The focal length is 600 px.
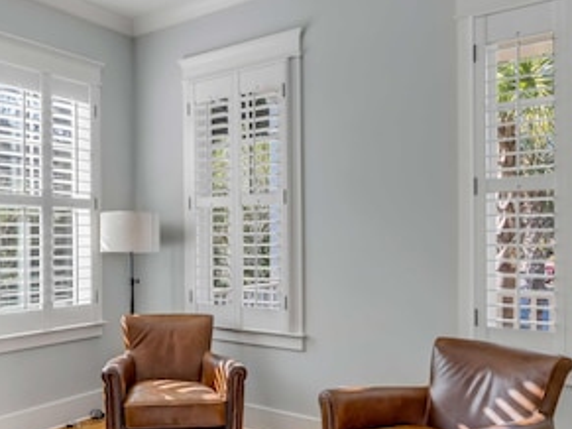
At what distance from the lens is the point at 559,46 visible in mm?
3370

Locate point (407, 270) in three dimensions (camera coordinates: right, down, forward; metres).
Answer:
(0.68, 0.34, 3.71)

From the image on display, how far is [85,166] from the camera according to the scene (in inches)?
170

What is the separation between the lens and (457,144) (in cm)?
359

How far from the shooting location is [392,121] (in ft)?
12.4

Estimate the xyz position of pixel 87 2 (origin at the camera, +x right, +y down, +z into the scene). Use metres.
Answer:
(-1.50, -1.59, 4.34)

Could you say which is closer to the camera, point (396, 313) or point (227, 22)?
point (396, 313)

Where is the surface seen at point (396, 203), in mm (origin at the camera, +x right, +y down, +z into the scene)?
(619, -57, 3764)

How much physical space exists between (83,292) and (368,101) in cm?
239

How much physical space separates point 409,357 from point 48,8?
3.35 meters

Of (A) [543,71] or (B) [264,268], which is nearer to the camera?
(A) [543,71]

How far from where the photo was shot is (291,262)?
13.3 ft

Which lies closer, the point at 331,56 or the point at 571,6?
the point at 571,6

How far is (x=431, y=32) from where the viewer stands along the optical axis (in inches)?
146

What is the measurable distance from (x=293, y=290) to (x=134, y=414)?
1380 mm

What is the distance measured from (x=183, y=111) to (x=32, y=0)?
4.35ft

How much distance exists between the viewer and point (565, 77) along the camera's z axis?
11.0 ft

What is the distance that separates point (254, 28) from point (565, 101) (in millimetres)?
1998

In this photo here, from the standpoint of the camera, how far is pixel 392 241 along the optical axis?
12.4 ft

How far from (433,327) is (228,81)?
2145 millimetres

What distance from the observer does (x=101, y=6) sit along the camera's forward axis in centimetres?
446
